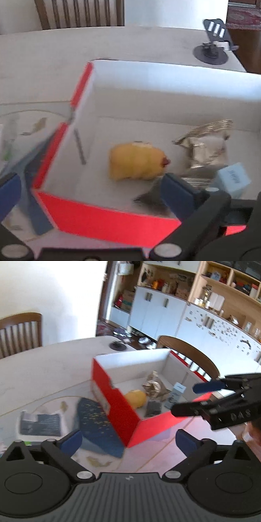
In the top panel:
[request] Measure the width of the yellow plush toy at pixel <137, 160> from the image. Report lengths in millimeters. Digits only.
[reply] 48
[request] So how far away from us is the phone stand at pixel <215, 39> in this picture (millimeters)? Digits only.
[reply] 479
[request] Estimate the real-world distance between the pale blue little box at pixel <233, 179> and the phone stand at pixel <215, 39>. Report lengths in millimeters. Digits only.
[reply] 346
